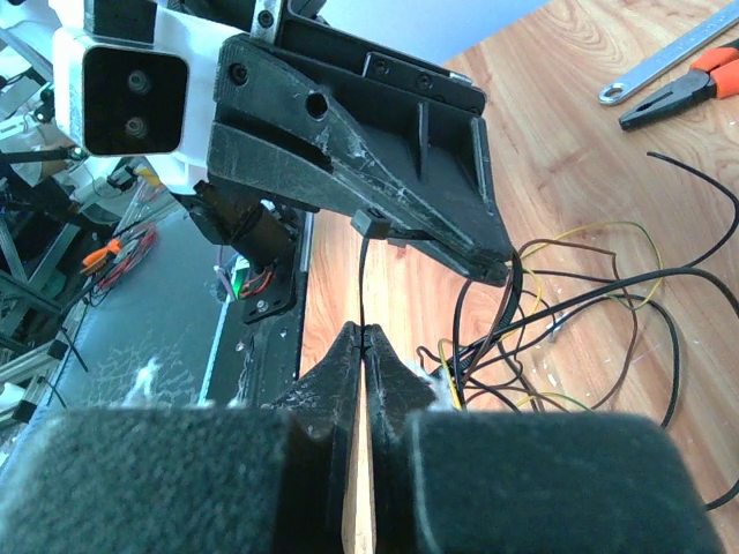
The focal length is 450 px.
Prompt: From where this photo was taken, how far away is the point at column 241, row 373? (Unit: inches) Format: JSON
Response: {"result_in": 18.4}

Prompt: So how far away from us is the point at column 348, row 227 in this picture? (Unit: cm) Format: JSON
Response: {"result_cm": 52.5}

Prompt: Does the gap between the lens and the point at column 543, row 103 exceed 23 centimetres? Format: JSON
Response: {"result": true}

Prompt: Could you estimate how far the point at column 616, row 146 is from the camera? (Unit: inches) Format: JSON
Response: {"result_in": 15.1}

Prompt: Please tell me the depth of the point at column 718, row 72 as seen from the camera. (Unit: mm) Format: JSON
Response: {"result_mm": 348}

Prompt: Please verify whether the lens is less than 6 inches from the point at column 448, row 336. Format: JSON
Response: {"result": false}

